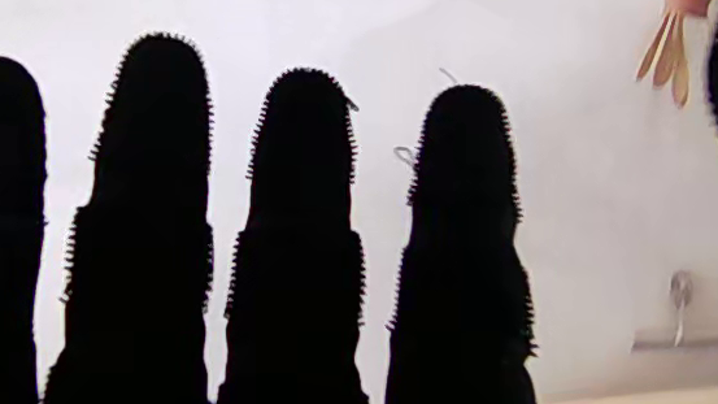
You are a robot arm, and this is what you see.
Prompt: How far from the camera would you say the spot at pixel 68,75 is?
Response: 37.7 centimetres

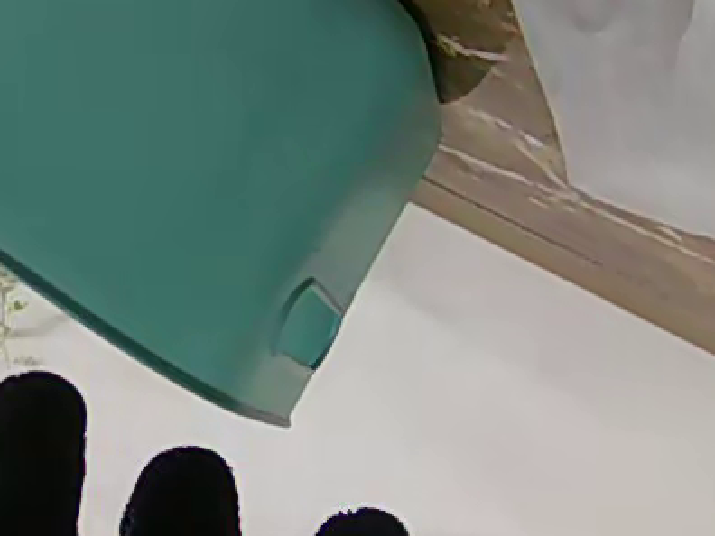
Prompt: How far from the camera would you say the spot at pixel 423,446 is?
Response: 62.1 centimetres

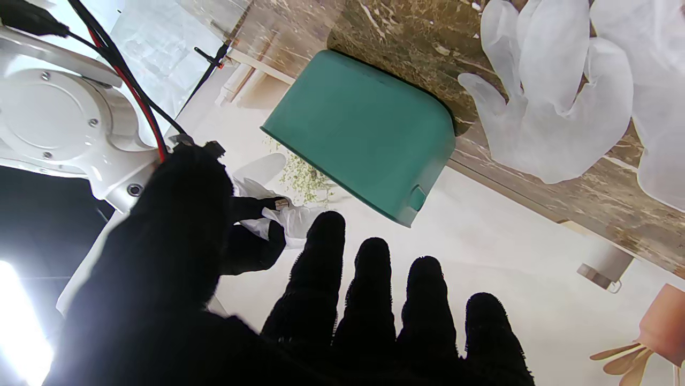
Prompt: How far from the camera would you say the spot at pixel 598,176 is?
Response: 28.2 centimetres

